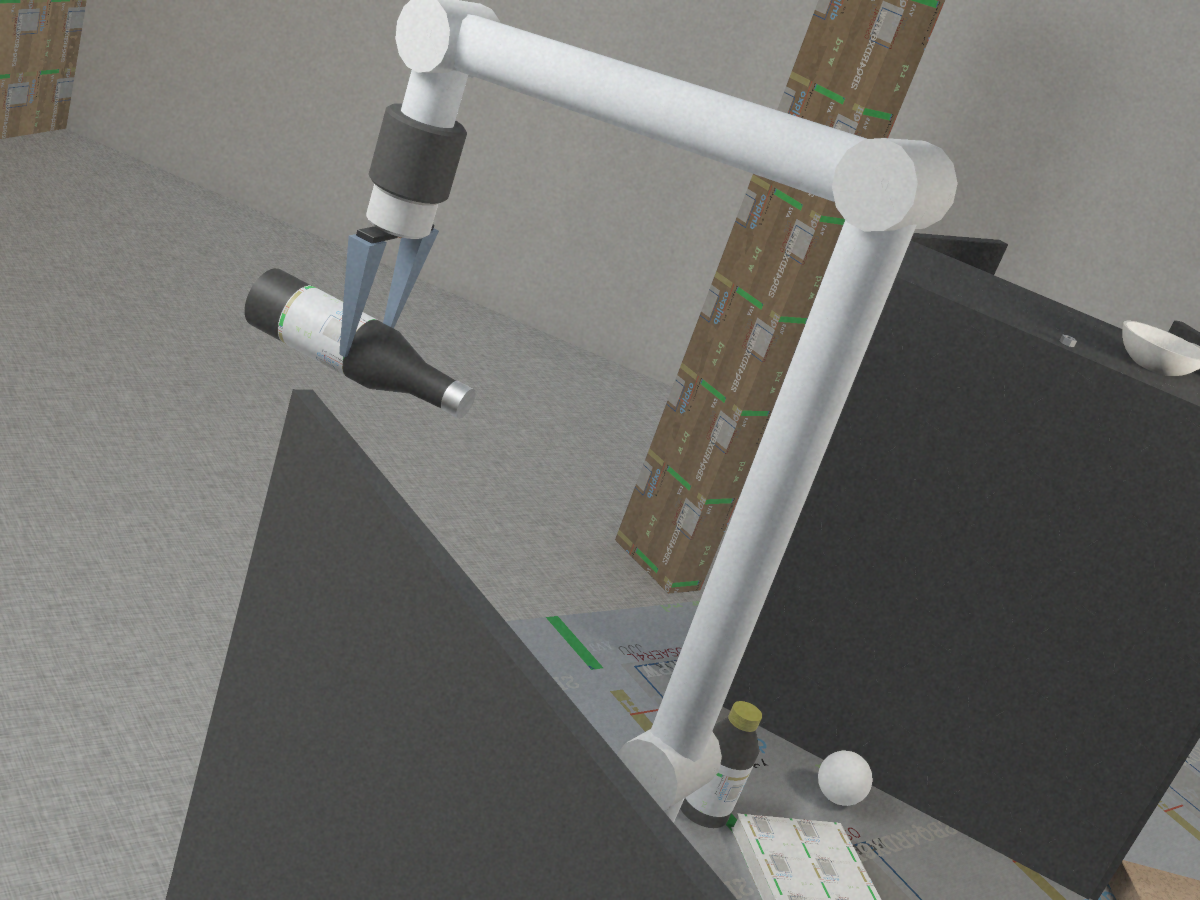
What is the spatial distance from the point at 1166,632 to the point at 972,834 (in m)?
0.314

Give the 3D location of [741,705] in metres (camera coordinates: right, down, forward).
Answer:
(0.137, 0.248, 1.315)

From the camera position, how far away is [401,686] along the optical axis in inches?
42.88

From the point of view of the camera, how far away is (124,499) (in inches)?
113.11

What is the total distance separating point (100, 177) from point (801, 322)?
2698 mm

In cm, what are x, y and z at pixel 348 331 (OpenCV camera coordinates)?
(-22.4, -10.6, 120.6)

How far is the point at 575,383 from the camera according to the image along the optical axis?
427.1 cm

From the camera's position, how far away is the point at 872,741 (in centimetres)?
147.7

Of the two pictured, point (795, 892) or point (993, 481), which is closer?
point (795, 892)

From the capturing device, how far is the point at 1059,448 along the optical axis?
1314 mm

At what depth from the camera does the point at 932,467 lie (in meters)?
1.367

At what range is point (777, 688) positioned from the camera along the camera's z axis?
59.20 inches

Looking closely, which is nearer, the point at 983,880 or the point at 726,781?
the point at 726,781

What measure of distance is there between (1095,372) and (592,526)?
2.235 metres

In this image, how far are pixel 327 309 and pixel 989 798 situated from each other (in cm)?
85.7

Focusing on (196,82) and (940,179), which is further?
(196,82)

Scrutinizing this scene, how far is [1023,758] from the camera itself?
1417mm
